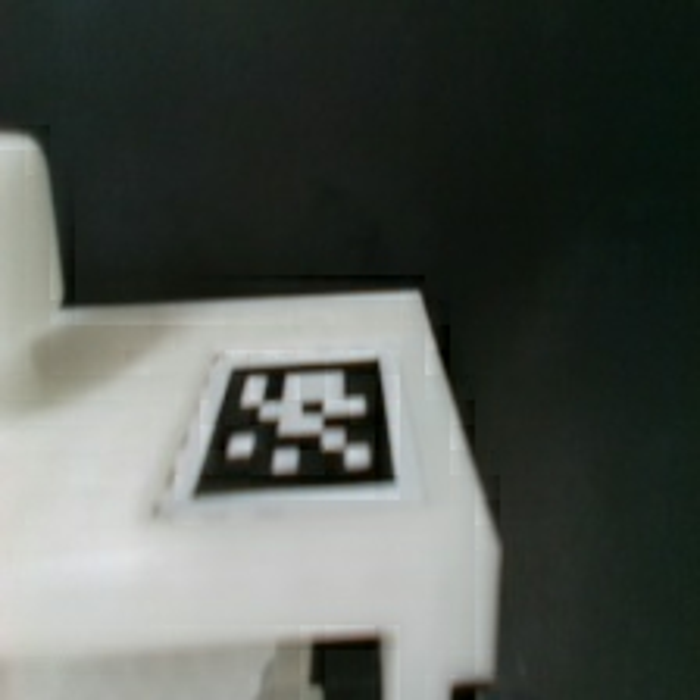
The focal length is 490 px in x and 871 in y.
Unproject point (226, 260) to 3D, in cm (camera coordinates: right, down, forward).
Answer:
(-2.4, -0.9, 9.3)

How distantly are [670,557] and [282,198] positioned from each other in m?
0.091

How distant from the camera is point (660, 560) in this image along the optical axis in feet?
0.344

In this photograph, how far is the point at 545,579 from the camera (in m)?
0.105

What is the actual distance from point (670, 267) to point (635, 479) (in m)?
0.025

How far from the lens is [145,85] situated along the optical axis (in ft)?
0.289

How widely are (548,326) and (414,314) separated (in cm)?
2.7

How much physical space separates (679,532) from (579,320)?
36 mm

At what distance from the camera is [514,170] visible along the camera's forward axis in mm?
91

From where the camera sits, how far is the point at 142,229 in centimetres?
9.2

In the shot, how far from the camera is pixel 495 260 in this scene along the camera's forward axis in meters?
0.094

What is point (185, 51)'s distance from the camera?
8.7cm

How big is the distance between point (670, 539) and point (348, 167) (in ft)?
0.263

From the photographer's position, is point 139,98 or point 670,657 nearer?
point 139,98

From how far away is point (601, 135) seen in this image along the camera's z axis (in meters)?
0.090

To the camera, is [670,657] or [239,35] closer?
[239,35]

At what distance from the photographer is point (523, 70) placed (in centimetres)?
8.8

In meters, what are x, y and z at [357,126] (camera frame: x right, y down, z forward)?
(0.000, -0.022, 0.089)

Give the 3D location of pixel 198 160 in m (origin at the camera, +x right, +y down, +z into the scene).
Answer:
(-0.029, -0.019, 0.090)

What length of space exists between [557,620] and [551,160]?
0.182ft
